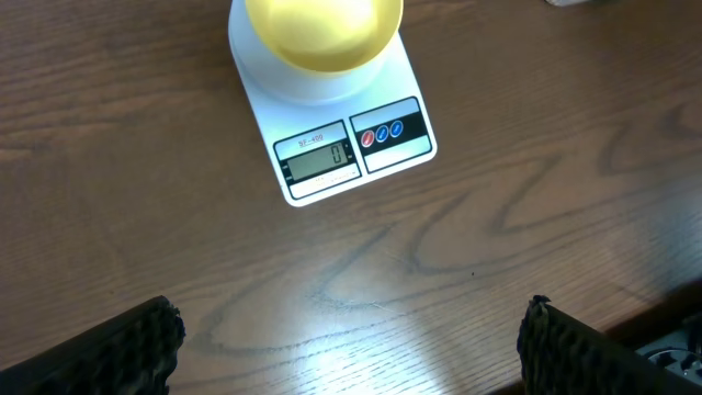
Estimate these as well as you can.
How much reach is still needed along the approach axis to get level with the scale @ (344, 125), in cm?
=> 25.1 centimeters
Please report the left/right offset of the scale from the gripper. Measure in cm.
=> left: 0.8 centimeters
